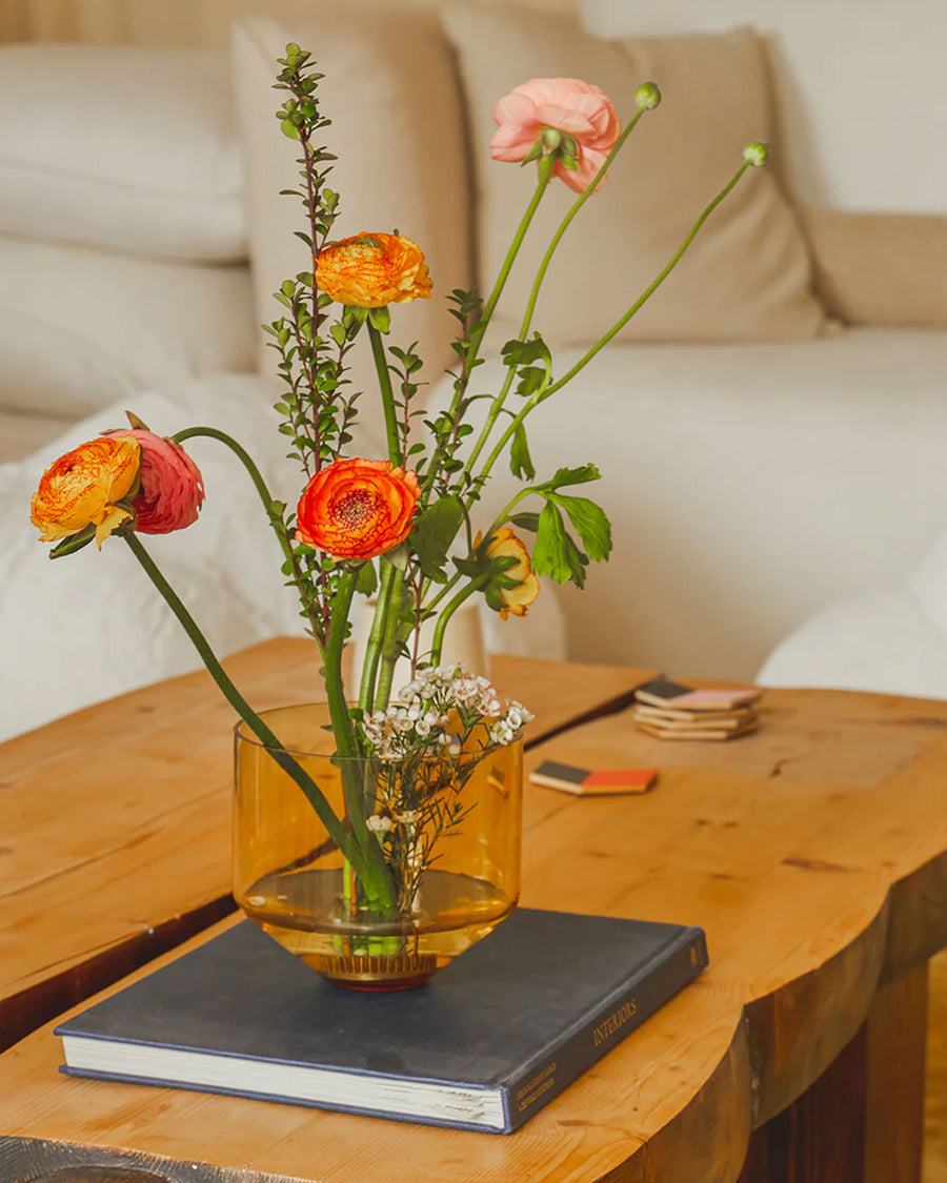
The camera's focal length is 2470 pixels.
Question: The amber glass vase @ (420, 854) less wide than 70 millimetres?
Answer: No

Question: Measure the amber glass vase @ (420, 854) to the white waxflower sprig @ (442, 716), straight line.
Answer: 68 millimetres

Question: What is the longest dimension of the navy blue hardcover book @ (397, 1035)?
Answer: 313 millimetres

